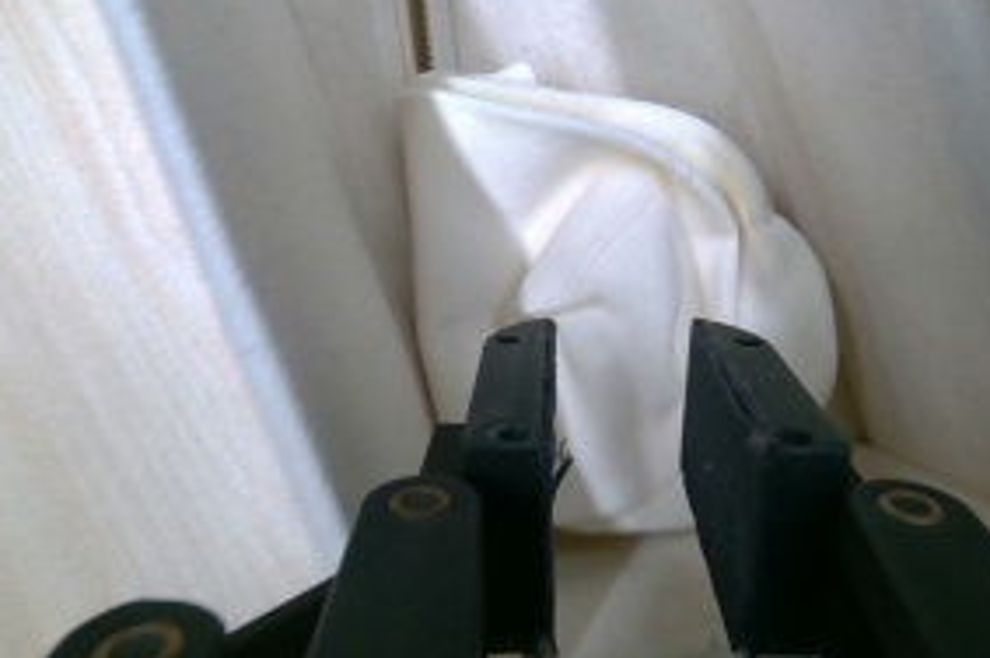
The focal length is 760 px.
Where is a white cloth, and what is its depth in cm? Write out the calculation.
Pixel: (599, 225)
Opposite edges: (609, 99), (640, 525)
Apparent span = √((640 - 609)² + (525 - 99)²) = 427 px
Actual span ≈ 8.0 cm
Depth = focal length · actual span / apparent span = 760 · 8.0 / 427 = 14.2 cm
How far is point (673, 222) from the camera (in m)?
0.14
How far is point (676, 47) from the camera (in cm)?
17.5
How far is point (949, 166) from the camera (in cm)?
11.2
